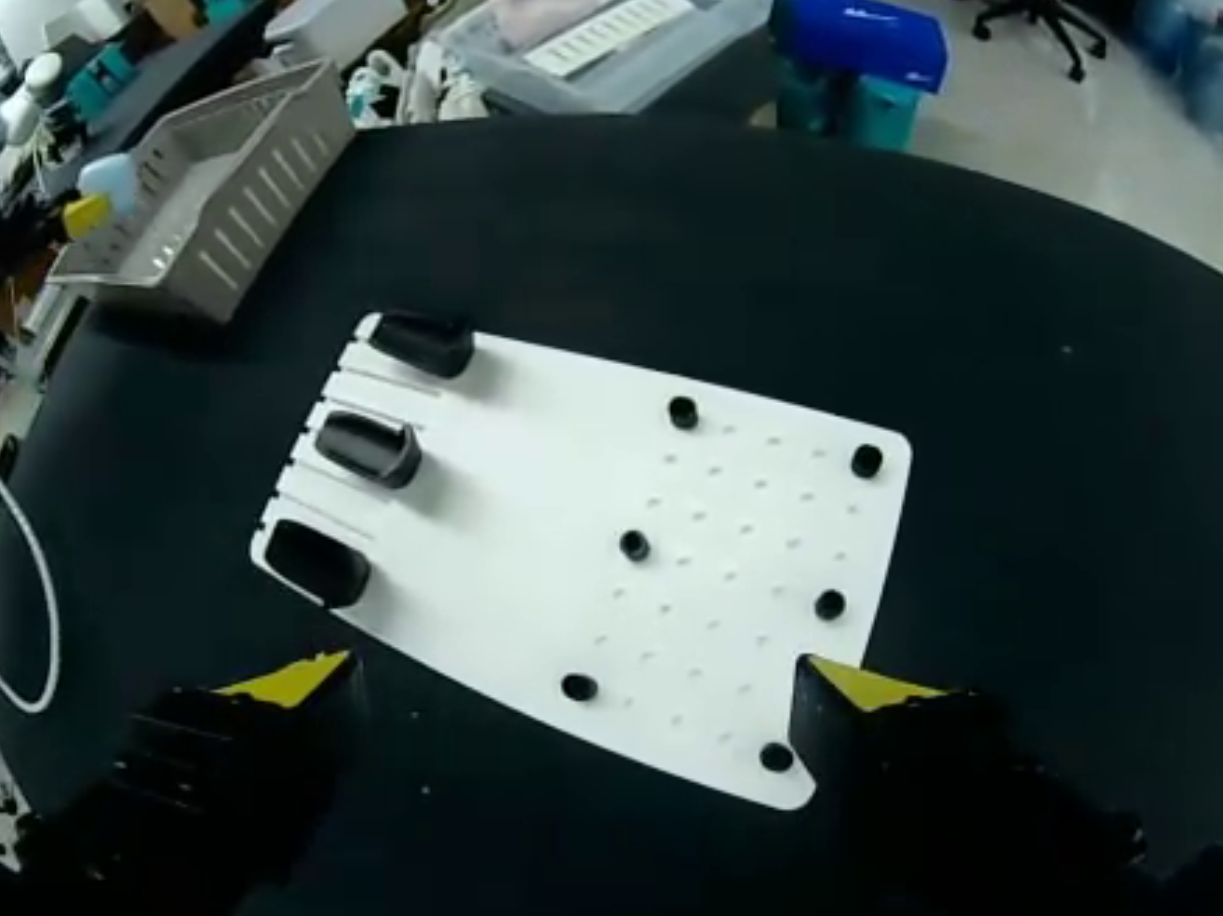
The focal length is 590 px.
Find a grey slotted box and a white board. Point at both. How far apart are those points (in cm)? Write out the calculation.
Grey slotted box: pixel (235, 163), depth ≈ 33.8 cm
White board: pixel (501, 585), depth ≈ 24.4 cm
Difference across the image ≈ 34.0 cm
Depth difference = 33.8 - 24.4 = 9.4 cm
Straight-line distance = sqrt(difference across the image^2 + depth difference^2) = sqrt(34.0^2 + 9.4^2) = 35.3 cm
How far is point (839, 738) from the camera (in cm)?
7.8
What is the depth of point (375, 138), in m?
0.436
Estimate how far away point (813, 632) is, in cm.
20.4
